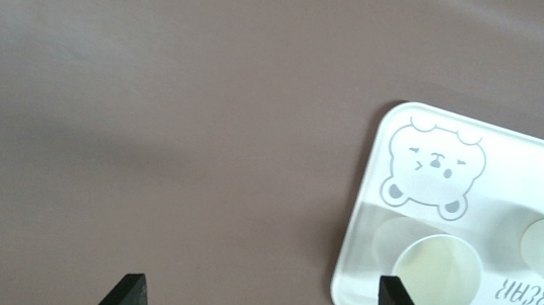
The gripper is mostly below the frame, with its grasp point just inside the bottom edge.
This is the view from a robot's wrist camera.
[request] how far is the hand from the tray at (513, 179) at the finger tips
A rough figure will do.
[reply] 34cm.
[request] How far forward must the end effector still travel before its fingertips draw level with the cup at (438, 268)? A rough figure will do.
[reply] 22cm.
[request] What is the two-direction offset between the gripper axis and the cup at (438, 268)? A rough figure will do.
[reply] Right 16cm, down 7cm.
